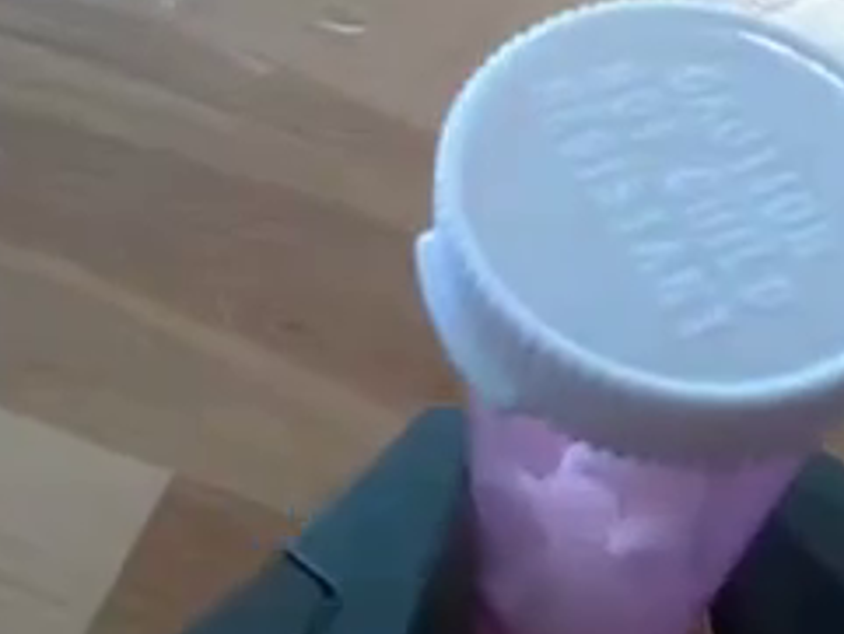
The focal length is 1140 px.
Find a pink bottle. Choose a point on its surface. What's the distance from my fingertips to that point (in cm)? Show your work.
Where the fingertips would meet: pixel (594, 452), depth ≈ 10.9 cm
Pink bottle: pixel (684, 243), depth ≈ 5.9 cm
Ahead = object depth − fingertip depth = 5.9 − 10.9 = -5.0 cm
Right of the fingertips ≈ 0.0 cm
Down from the fingertips ≈ -1.9 cm
Distance = √(ahead² + right² + down²) = √((-5.0)² + 0.0² + (-1.9)²) = 5.3 cm
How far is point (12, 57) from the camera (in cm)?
13.7
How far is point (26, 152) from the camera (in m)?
0.129
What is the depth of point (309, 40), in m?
0.145
